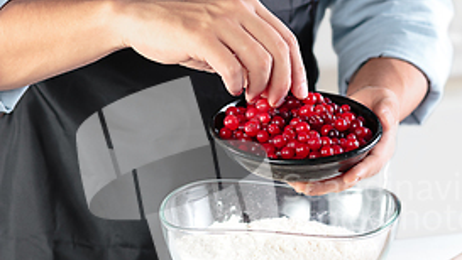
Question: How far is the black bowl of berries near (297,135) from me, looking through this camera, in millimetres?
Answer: About 1154 millimetres from the camera.

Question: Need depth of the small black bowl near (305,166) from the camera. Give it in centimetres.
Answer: About 114.0 centimetres.

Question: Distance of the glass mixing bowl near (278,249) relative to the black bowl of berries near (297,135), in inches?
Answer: Somewhere around 4.2 inches.

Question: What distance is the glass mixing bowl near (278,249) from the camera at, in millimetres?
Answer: 1127 millimetres.

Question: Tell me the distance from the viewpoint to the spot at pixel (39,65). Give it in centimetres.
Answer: The camera is 124.4 centimetres from the spot at pixel (39,65).

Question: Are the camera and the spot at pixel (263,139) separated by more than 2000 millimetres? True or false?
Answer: false

